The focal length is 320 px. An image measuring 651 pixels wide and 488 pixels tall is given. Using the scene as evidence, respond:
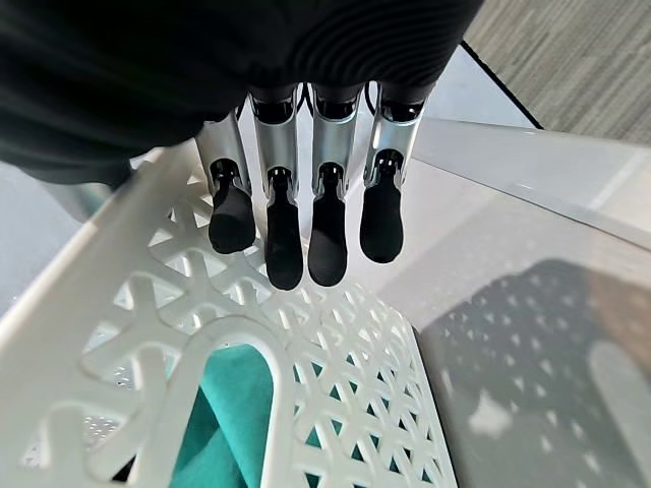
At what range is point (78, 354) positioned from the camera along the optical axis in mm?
71

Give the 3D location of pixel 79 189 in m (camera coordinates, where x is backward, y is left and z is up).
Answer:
(-0.091, 0.065, 0.020)

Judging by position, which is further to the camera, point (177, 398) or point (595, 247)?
point (595, 247)

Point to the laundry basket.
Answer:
(356, 406)

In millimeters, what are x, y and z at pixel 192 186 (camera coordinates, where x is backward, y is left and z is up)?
(-130, 47, 29)

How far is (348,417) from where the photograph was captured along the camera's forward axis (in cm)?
12.7

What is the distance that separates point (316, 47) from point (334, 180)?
57 mm

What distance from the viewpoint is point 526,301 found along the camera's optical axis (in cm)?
16.6

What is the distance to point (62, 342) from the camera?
70 mm

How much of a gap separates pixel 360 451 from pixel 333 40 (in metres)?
0.137

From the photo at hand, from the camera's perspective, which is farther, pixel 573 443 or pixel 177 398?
pixel 573 443

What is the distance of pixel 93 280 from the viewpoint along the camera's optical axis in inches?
3.25

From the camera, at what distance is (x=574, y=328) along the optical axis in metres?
0.139

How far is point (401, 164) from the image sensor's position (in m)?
0.118

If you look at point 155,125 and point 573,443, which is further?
point 573,443

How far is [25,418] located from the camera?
0.061 m

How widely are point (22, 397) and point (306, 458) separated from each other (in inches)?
3.03

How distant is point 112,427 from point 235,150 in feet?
0.268
